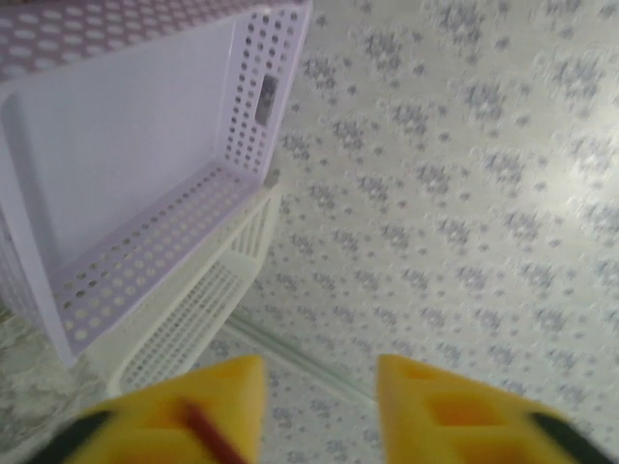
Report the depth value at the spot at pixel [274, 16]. 15.9 inches
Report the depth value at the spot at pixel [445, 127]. 18.1 inches
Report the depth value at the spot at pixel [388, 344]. 29.3 inches
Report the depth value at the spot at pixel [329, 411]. 32.5 inches
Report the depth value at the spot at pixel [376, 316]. 28.0 inches
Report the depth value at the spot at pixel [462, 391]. 2.8 inches
